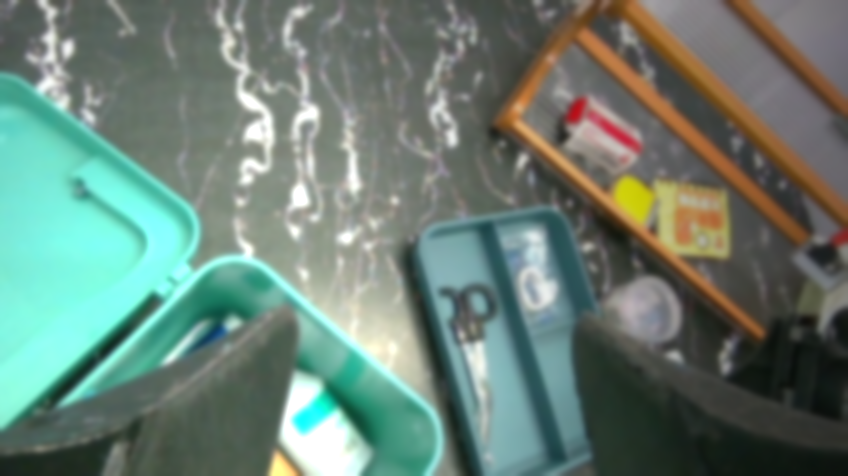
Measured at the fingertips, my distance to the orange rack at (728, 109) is 398 millimeters.
